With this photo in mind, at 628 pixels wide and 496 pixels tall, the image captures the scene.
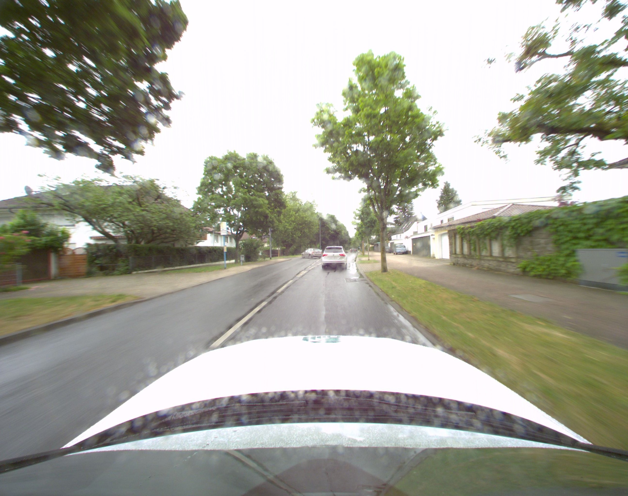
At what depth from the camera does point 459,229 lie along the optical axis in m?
12.7

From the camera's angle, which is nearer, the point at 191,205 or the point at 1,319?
the point at 1,319

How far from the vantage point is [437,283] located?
7803 millimetres

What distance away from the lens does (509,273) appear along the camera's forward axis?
921 cm

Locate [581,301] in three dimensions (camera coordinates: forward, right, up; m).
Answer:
(4.79, 5.35, -1.10)

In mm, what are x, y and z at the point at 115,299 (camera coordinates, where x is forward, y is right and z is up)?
(6378, -5516, -1419)

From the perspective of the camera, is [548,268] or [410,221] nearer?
[548,268]

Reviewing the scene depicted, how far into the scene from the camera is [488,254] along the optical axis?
34.9 ft

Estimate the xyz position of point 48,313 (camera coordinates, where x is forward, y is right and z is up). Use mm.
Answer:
(5323, -6115, -1499)

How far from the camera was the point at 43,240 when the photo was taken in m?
14.4

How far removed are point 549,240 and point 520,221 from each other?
1203 millimetres

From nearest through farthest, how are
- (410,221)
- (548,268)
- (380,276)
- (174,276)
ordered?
(548,268) < (380,276) < (174,276) < (410,221)

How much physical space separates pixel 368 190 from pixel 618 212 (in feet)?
28.5

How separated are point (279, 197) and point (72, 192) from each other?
46.7 feet

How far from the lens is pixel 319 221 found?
205ft

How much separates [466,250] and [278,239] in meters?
34.6

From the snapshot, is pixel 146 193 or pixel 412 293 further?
pixel 146 193

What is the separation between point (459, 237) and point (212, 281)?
1325cm

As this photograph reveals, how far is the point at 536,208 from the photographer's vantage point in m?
7.86

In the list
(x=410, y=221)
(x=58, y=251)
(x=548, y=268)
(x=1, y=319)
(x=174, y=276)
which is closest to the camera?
(x=1, y=319)

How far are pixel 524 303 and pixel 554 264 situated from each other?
3.88 metres

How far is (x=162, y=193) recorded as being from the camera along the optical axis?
16956 mm

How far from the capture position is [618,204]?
560cm
